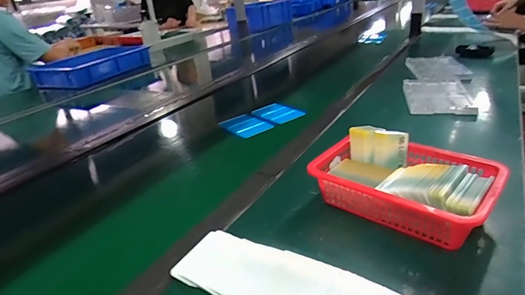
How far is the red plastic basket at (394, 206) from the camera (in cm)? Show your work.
Edges: (316, 157), (489, 215)
Actual span ≈ 24.9 cm
Apparent span = √((489 - 316)² + (215 - 157)²) = 182 px
Focal length ≈ 360 px
Distance = focal length · actual span / apparent span = 360 · 24.9 / 182 = 49.3 cm
